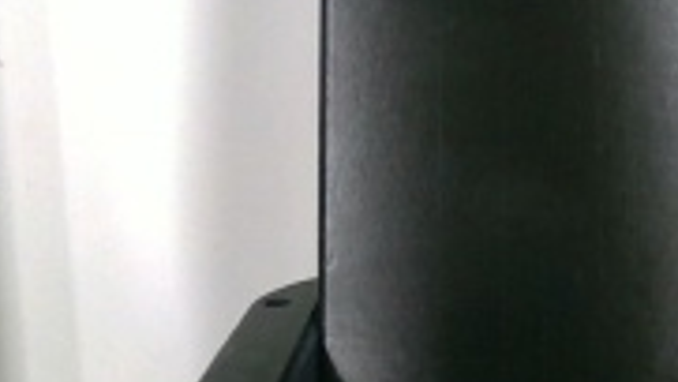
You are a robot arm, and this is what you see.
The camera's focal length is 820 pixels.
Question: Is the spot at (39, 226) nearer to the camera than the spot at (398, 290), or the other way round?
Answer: The spot at (398, 290)

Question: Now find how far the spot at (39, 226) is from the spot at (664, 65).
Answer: 0.118 m

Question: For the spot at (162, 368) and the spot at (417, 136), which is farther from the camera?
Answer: The spot at (162, 368)

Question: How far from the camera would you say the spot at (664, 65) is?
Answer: 0.076 m

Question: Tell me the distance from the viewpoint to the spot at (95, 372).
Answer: 0.154 m

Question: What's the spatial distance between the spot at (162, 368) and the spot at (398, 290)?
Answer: 0.088 m

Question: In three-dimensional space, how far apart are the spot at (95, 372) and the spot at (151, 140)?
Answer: 0.044 m

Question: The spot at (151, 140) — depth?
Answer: 0.157 m

